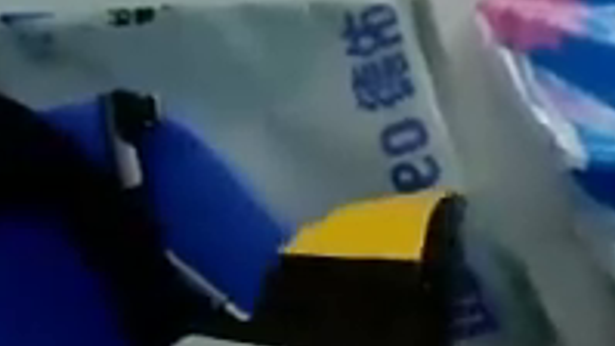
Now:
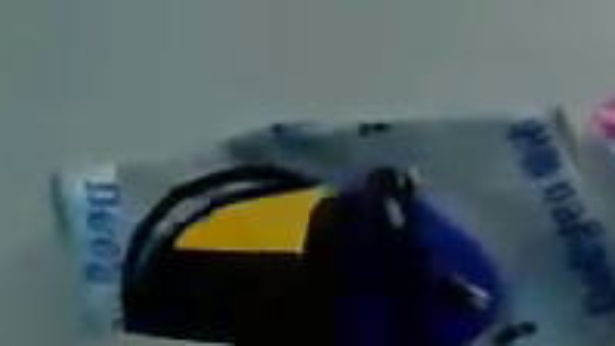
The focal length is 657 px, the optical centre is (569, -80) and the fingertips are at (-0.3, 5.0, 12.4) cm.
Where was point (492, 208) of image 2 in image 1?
[297, 158]
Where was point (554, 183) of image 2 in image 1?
[399, 121]
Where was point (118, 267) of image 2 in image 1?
out of view
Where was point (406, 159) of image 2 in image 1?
[167, 73]
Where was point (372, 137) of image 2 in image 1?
[131, 31]
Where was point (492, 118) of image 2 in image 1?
[319, 3]
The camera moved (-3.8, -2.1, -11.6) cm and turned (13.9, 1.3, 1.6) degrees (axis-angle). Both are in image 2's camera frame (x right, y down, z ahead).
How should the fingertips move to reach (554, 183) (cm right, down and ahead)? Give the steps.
Same point in image 1: (399, 121)
Lens distortion: large, but it mostly cancels out here
With the camera's turn undone = (399, 121) rotated by (-13.9, -1.3, -1.6) degrees = (371, 321)
Parallax in x = 371 - 554 = -183 px
Pixels from centre = 371 - 569 = -198 px
Depth = (focal length * move right - pixels from centre * move ahead) / parallax = (657 * (-3.8) - (-198) * (-11.6)) / (-183) = (-2496.6 - 2296.8) / (-183) = -4793.4 / (-183) = 26.2 cm
Right of the camera ≈ -0.6 cm
Down from the camera ≈ 11.1 cm
Offset = (right, down, depth) - fingertips = (-0.6, 11.1, 26.2) - (-0.3, 5.0, 12.4) = (-0.3, 6.1, 13.8) cm
If I closed now, would that point be between the fingertips? no
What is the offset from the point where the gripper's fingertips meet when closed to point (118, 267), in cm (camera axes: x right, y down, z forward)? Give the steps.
Same point in image 1: out of view, so can't triangulate
Depth by eye ≈ 16.4 cm
Right of the camera ≈ -15.7 cm
Down from the camera ≈ 12.1 cm
Offset = (right, down, depth) - fingertips = (-15.7, 12.1, 16.4) - (-0.3, 5.0, 12.4) = (-15.4, 7.1, 4.0) cm
If I closed now, would that point be between the fingertips? no
